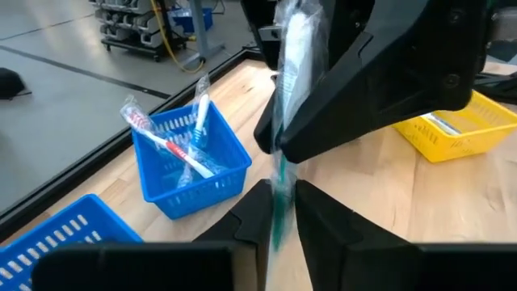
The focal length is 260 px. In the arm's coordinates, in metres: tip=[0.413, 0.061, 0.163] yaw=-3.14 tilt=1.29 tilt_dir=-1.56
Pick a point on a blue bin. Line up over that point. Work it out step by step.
Blue bin: at (86, 222)
Spot straight below the gripper: (284, 193)
Offset right in the picture ≈ -0.186 m
Offset up in the picture ≈ 0.086 m (measured in the arm's xy plane; from this camera angle, the point appears below the landing spot)
Picture right, in the arm's axes = (cos(yaw), sin(yaw)) = (cos(-3.14), sin(-3.14)) = (-1.000, -0.002)
Picture up, in the arm's axes = (-sin(yaw), cos(yaw)) = (0.002, -1.000)
Move = offset right × picture right + offset up × picture up = -0.186 × (-1.000, -0.002) + 0.086 × (0.002, -1.000) = (0.186, -0.086) m
Goal = tip + move = (0.413, 0.061) + (0.186, -0.086) = (0.599, -0.025) m
Distance to move = √(0.186² + (-0.086)²) = 0.205 m
Lined up before moving (within 0.02 m)? 0.205 ≥ 0.02, so no
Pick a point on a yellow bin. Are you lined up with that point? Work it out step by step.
Yellow bin: at (485, 121)
Spot straight below the gripper: (284, 193)
Offset right in the picture ≈ 0.295 m
Offset up in the picture ≈ 0.231 m
Picture right, in the arm's axes = (cos(yaw), sin(yaw)) = (cos(-3.14), sin(-3.14)) = (-1.000, -0.002)
Picture up, in the arm's axes = (-sin(yaw), cos(yaw)) = (0.002, -1.000)
Move = offset right × picture right + offset up × picture up = 0.295 × (-1.000, -0.002) + 0.231 × (0.002, -1.000) = (-0.295, -0.232) m
Goal = tip + move = (0.413, 0.061) + (-0.295, -0.232) = (0.118, -0.171) m
Distance to move = √((-0.295)² + (-0.232)²) = 0.375 m
Lined up (within 0.02 m)? 0.375 ≥ 0.02, so no
